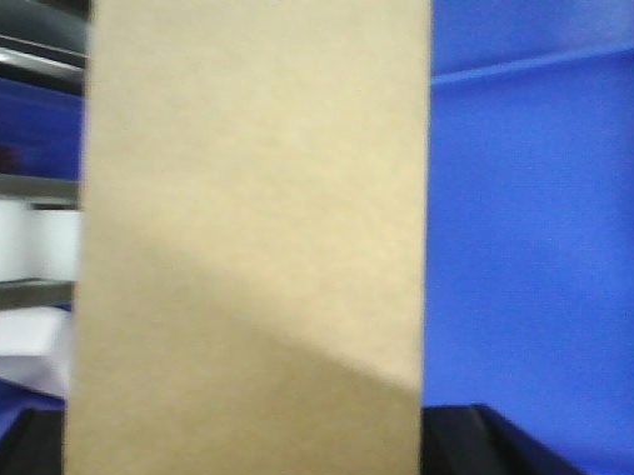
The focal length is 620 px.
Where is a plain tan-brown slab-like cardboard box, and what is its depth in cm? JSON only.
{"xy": [241, 438], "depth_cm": 8.8}
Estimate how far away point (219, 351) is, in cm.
8.9
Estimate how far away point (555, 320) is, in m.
0.21
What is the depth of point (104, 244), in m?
0.09
